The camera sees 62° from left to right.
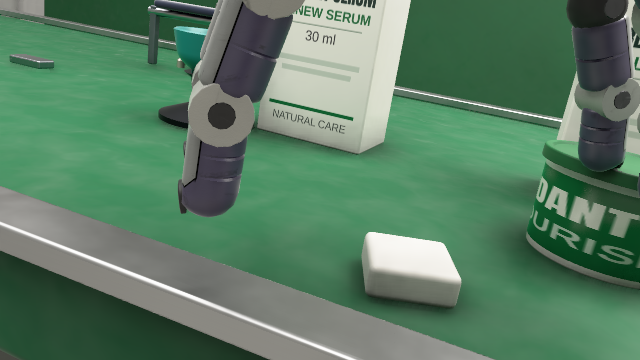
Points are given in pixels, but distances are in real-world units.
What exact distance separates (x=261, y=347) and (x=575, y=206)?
24.4cm

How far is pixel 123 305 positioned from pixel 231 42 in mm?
155

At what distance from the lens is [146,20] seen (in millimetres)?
3089

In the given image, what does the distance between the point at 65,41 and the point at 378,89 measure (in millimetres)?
845

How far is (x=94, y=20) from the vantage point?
10.602 feet

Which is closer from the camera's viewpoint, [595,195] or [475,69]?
[595,195]

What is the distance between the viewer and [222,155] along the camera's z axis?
0.700 feet

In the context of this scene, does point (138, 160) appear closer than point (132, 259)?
No

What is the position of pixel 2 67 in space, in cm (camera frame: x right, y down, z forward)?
(-44.8, -15.9, 75.3)

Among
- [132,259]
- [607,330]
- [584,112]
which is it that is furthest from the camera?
[584,112]

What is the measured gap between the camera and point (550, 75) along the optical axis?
92.39 inches

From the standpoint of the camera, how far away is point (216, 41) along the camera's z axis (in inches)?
7.87

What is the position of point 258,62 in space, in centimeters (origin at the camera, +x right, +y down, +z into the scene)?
(-2.3, -4.5, 20.3)

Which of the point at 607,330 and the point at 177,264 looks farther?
the point at 607,330

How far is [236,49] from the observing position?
0.199 m

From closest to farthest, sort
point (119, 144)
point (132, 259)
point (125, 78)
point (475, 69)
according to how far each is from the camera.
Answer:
point (132, 259) → point (119, 144) → point (125, 78) → point (475, 69)

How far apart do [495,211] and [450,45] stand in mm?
2165

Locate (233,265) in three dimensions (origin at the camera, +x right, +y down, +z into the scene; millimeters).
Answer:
(-49, 48, 299)

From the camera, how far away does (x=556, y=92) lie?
235.3cm

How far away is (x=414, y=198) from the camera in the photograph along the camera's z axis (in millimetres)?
465

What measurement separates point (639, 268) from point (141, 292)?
1.004ft

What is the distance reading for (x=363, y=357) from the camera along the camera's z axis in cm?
20.6

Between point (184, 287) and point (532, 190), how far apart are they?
423 mm
